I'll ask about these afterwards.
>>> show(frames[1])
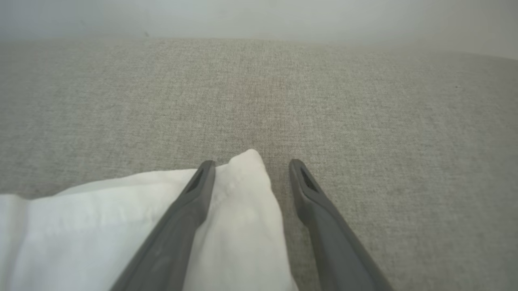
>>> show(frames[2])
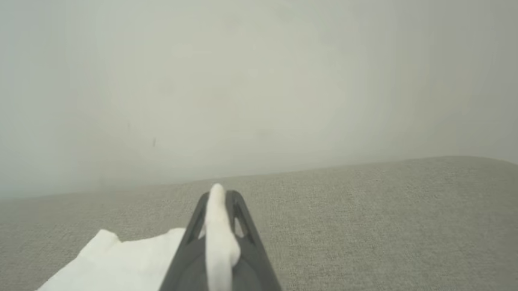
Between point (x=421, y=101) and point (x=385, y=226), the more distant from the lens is point (x=421, y=101).
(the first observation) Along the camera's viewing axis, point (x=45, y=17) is 0.27 metres out.
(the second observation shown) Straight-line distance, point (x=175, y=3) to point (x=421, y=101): 0.37 metres.
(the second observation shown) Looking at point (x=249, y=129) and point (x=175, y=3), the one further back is point (x=249, y=129).
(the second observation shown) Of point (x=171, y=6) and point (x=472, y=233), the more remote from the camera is point (x=171, y=6).
